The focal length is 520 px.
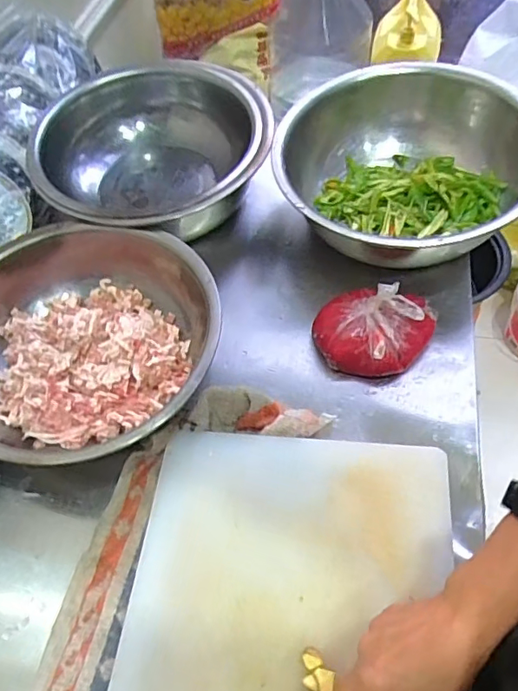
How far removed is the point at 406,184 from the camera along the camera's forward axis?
0.769 metres

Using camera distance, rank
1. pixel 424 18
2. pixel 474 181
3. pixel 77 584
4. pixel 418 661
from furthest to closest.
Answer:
1. pixel 424 18
2. pixel 474 181
3. pixel 77 584
4. pixel 418 661

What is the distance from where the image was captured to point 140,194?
888 millimetres

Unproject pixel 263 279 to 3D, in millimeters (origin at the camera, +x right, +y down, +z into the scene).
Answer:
(6, -97, 778)

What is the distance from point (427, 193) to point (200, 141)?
1.353ft

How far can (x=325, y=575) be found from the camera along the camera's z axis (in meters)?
0.510

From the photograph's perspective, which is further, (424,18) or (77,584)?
(424,18)

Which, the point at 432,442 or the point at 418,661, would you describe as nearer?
the point at 418,661

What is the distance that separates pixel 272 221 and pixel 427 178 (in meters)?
0.240

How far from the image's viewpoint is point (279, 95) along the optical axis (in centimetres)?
169.6

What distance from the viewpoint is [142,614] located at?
50.3 cm

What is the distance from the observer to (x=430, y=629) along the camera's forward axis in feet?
1.185

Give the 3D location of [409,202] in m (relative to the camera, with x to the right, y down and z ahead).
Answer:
(0.216, -0.204, 0.757)

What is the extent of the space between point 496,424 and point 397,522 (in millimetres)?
1064

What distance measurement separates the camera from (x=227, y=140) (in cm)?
90.8

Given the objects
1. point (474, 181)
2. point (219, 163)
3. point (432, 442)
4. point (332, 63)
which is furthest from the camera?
point (332, 63)

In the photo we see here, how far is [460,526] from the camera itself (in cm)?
51.9

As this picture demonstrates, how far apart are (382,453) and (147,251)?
39.9cm

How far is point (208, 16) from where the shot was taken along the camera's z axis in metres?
1.482

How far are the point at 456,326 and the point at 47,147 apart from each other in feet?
2.263

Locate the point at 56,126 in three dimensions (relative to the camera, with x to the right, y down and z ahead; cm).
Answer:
(-32.6, -35.1, 85.1)

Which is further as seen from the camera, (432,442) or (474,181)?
(474,181)

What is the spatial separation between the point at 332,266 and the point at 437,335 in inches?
7.09
